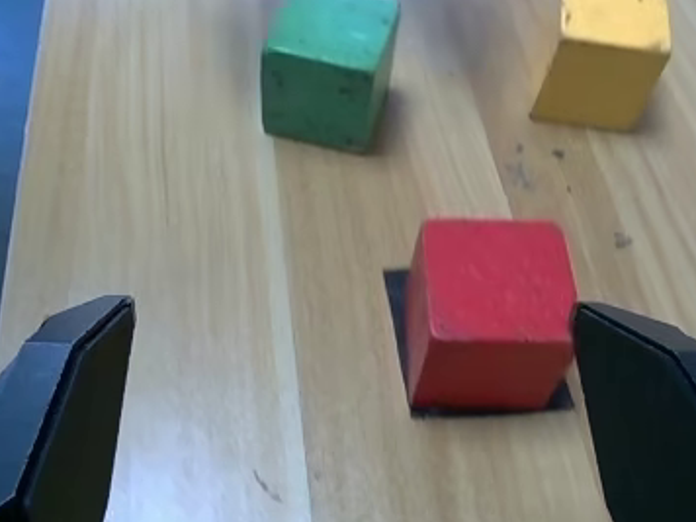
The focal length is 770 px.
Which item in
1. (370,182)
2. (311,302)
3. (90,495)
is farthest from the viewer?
(370,182)

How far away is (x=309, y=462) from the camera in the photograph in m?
0.207

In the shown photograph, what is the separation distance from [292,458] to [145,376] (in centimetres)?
4.9

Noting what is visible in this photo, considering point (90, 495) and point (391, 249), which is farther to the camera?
point (391, 249)

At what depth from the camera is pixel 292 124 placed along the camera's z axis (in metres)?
0.269

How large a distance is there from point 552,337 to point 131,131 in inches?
6.45

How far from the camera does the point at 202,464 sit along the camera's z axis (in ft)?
0.671

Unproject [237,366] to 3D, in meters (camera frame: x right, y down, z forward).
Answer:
(-0.032, 0.031, 0.223)

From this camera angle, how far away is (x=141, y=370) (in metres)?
0.219

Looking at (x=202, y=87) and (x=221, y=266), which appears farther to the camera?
(x=202, y=87)

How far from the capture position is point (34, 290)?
231 millimetres

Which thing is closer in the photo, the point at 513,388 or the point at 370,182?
the point at 513,388

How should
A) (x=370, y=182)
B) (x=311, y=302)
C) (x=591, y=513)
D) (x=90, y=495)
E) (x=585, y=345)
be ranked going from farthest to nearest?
(x=370, y=182)
(x=311, y=302)
(x=591, y=513)
(x=585, y=345)
(x=90, y=495)

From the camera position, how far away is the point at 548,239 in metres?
0.212

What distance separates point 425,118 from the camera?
0.289 m

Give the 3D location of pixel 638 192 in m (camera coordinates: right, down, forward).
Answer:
(0.100, -0.024, 0.276)

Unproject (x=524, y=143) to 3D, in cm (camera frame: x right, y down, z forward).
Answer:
(6.3, -4.2, 28.6)

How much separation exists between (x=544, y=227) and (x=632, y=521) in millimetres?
116

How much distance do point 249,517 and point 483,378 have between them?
72 mm

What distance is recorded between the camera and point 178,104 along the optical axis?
0.283 metres

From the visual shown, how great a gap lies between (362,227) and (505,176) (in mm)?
57

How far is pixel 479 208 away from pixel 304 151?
0.064m

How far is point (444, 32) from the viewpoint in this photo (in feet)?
1.045
